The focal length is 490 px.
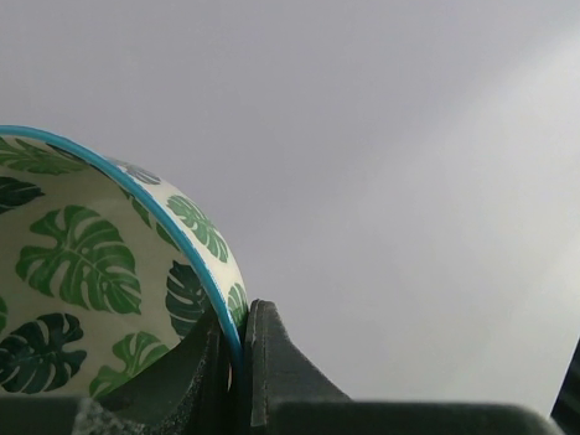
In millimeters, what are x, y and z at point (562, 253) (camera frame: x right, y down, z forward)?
(360, 48, 657)

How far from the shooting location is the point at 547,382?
75.6 cm

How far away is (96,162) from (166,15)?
326 mm

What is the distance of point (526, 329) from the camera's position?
68.8 centimetres

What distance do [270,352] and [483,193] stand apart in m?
0.532

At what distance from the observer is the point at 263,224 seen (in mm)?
489

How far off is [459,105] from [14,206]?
1.527 feet

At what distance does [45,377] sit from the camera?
0.556 ft

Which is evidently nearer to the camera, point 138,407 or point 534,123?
point 138,407

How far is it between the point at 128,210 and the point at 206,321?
0.213ft

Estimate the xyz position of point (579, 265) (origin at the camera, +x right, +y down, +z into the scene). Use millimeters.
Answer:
(397, 67, 680)

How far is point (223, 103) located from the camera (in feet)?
1.431

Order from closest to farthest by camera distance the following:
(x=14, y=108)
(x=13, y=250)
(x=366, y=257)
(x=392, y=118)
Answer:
1. (x=13, y=250)
2. (x=14, y=108)
3. (x=392, y=118)
4. (x=366, y=257)

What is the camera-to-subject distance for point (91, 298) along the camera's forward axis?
17.4 cm

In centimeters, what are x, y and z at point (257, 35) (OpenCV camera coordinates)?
(-2.9, -15.6, 42.7)

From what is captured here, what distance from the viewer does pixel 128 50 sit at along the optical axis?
0.395m

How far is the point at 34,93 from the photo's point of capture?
38.0 centimetres

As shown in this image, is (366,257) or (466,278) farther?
(466,278)

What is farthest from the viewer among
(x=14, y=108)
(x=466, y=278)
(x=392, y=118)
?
(x=466, y=278)

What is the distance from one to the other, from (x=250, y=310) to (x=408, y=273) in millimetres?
473

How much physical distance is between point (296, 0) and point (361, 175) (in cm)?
17.7

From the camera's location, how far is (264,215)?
486 millimetres

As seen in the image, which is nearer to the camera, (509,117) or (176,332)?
(176,332)
